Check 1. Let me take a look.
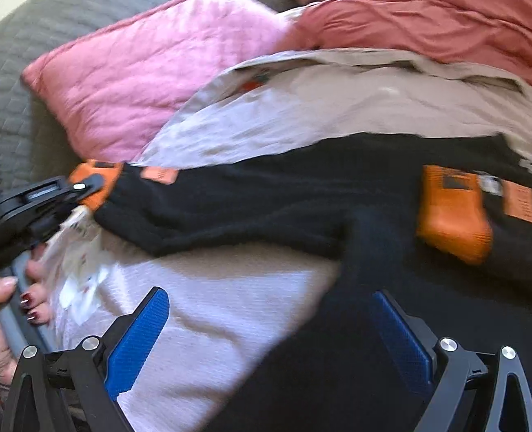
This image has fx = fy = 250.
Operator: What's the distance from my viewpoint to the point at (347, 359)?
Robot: approx. 4.6 inches
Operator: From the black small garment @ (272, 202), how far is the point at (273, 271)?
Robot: approx. 2.6 inches
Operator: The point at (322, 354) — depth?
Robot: approx. 4.8 inches
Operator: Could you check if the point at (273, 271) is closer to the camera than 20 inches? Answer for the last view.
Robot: yes
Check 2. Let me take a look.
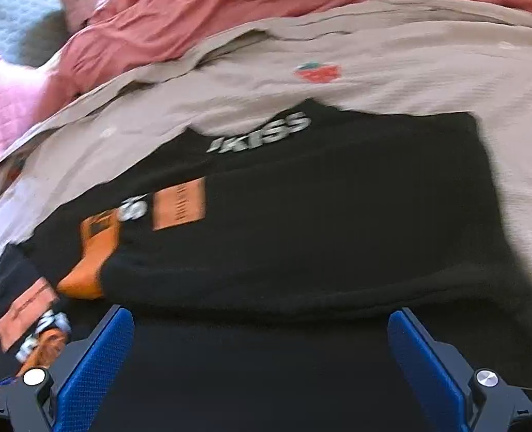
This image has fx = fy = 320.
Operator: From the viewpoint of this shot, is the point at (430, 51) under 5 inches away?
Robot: no
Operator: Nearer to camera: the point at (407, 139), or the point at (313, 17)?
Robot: the point at (407, 139)
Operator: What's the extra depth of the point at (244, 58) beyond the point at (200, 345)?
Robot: approx. 10.0 inches
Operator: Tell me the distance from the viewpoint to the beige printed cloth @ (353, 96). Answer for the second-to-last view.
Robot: approx. 12.9 inches
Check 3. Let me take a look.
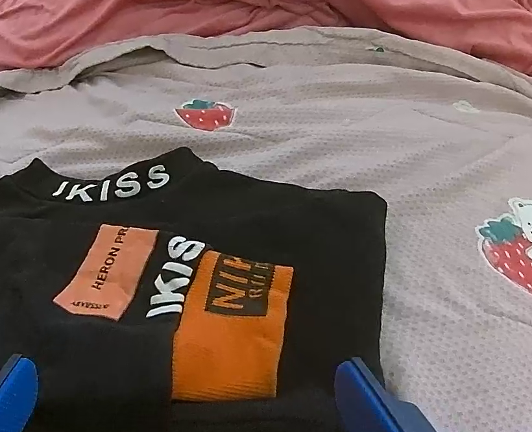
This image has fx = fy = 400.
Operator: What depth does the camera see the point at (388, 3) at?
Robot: approx. 17.0 inches
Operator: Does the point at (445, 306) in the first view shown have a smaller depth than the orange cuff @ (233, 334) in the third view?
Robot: yes
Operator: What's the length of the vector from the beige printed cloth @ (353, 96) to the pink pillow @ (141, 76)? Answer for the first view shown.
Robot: approx. 16.3 inches
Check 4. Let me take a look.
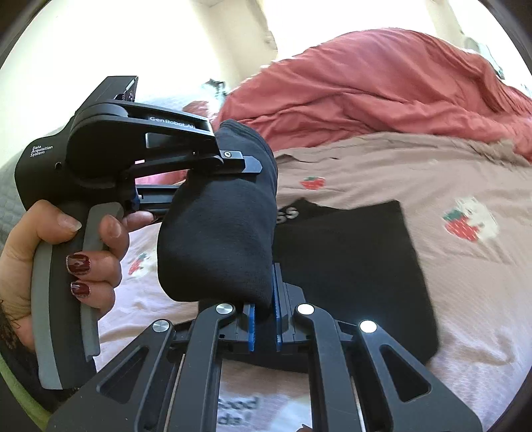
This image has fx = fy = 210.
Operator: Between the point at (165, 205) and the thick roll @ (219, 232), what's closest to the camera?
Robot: the thick roll @ (219, 232)
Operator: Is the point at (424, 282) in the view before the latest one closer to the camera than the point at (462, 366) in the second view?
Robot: no
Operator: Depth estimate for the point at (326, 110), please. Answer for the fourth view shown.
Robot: approx. 19.7 inches
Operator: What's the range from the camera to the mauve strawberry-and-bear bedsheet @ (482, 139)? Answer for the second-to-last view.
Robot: approx. 13.4 inches
